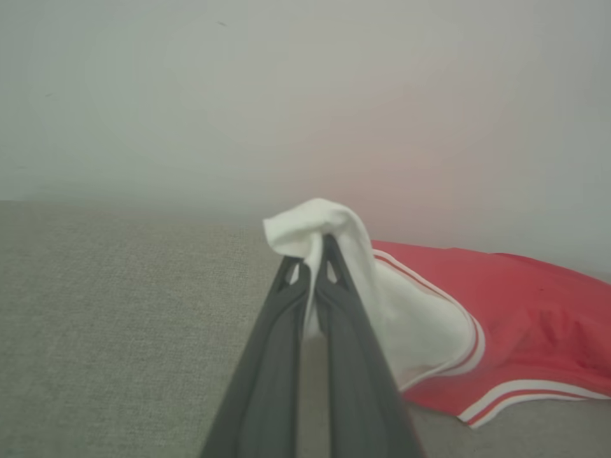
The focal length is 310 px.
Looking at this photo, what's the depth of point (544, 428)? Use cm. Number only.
20.3

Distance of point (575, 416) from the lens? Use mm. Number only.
213

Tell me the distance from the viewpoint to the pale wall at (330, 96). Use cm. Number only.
40.0

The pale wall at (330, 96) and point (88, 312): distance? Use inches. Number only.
13.5

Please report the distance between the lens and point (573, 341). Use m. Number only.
0.241

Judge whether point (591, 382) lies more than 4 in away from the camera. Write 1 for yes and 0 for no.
1

